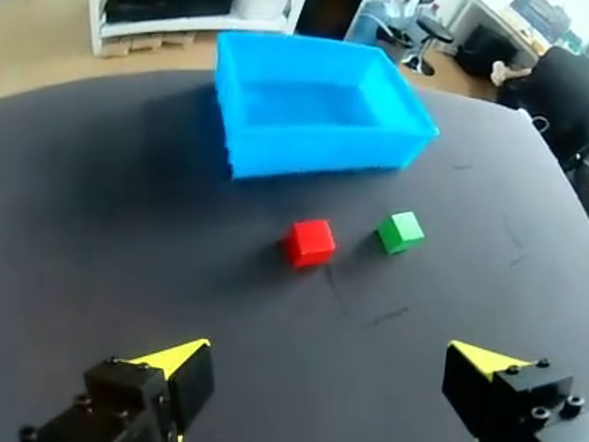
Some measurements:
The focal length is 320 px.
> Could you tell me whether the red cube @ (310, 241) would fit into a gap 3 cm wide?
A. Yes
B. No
B.
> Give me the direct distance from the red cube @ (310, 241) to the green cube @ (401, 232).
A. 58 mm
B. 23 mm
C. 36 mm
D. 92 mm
D.
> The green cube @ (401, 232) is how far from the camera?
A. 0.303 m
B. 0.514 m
A.
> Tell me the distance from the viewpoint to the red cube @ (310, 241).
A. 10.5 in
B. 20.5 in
A.
